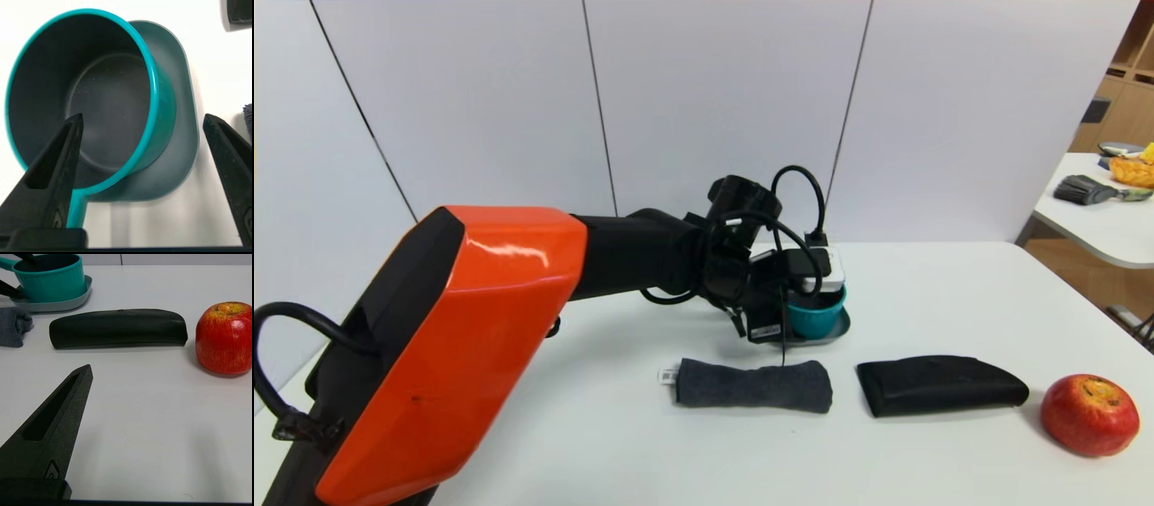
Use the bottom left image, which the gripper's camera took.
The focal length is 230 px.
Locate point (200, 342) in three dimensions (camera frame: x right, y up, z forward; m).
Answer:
(0.084, 0.042, 0.246)

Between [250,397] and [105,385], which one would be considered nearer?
[250,397]

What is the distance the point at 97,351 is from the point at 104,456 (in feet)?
0.517

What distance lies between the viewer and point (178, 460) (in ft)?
0.617

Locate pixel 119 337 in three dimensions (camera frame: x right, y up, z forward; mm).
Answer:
(-7, 55, 298)

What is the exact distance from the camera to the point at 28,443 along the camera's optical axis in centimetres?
7.5

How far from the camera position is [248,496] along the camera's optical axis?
0.523 ft

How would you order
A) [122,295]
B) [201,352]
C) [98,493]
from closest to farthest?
1. [98,493]
2. [201,352]
3. [122,295]

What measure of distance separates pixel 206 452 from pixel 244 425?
0.165 ft

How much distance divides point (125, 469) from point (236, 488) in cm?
8.9

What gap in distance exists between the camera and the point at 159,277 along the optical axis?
510mm

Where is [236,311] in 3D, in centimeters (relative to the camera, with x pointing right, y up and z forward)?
(11.5, 7.2, 22.3)

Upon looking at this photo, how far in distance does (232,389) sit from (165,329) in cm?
11.2

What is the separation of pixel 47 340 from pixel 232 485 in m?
0.302

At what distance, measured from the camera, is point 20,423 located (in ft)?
0.790

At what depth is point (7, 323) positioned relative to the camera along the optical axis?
1.085 feet

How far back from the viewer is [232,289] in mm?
437

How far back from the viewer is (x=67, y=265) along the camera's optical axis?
0.442 metres

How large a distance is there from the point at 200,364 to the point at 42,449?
23.9 cm

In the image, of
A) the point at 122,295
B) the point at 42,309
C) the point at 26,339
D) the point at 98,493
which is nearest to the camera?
the point at 98,493

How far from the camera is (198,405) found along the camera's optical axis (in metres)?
0.230

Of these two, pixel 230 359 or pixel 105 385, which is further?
pixel 105 385
